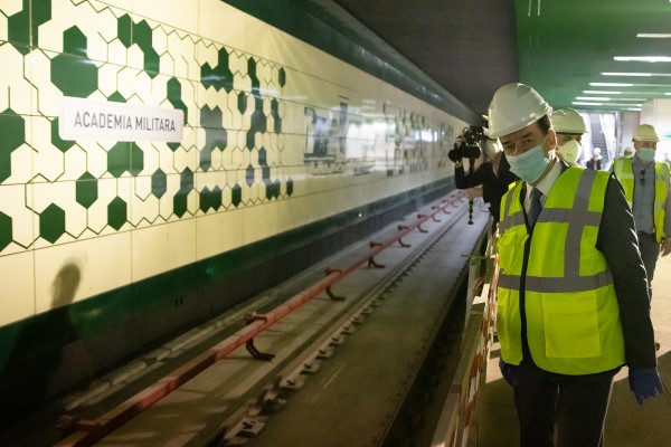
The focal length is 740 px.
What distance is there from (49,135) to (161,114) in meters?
1.51

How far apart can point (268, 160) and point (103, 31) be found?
3693mm

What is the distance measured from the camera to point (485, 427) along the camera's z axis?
450 centimetres

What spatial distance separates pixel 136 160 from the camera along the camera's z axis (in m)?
5.96

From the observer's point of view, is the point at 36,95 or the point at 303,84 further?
the point at 303,84

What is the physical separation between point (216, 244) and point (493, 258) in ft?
11.1

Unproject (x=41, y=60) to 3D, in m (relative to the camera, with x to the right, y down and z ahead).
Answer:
(-1.90, -1.05, 4.79)

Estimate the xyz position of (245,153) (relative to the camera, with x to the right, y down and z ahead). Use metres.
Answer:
(-1.00, -0.78, 8.23)

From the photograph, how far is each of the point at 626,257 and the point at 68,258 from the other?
3907 mm

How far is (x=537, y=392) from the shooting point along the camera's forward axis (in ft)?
9.27

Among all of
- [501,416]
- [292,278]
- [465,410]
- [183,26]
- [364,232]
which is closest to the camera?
[465,410]

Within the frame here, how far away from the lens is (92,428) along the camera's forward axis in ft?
13.2

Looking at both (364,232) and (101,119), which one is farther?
(364,232)

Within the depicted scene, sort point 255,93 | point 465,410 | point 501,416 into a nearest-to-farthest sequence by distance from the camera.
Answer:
point 465,410 < point 501,416 < point 255,93

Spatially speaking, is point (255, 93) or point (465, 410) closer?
point (465, 410)

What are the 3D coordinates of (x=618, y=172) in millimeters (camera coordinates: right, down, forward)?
(2464, -442, 6449)

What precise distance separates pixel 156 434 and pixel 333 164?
7539 mm

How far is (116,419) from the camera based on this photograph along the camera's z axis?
166 inches

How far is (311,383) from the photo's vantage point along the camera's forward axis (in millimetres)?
6074

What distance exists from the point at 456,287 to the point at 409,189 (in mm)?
9852

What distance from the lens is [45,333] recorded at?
5.01 m

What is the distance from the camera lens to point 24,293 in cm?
476

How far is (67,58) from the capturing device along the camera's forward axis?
5.04 m
